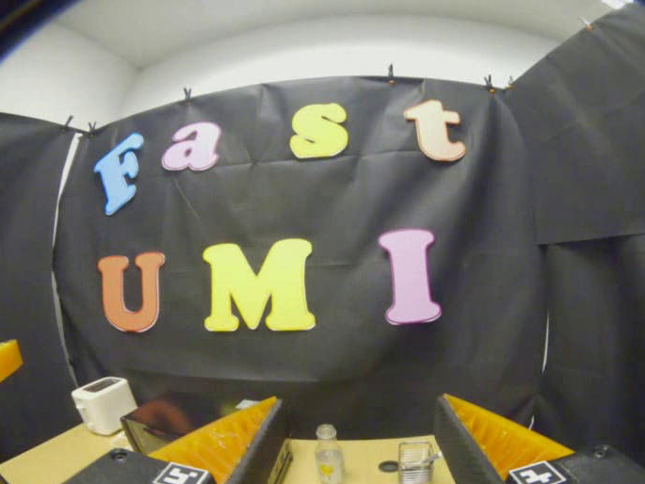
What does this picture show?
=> A gripper with two orange and black fingers faces a table of small items, with colorful letters spelling "Fast UMI" on a black backdrop behind it.
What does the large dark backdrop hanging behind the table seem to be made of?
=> Black fabric
Estimate the extra distance from the camera to pixel (256, 184) compared with the spot at pixel (169, 418). Report lengths in cm.
=> 43.9 centimetres
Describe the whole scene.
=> Colorful letters reading "Fast UMI" are fixed to a black sheet hung up with clips in front of a white wall. Below it is a light tan surface holding a white item on the left, a dark box-like object, a small clear bottle and a clear glass-like container. Two orange and black gripper fingers reach in from the bottom of the view, each with a black and white marker near its base.
Pixel (383, 301) and pixel (436, 133): which of them is farther from the lens?
=> pixel (436, 133)
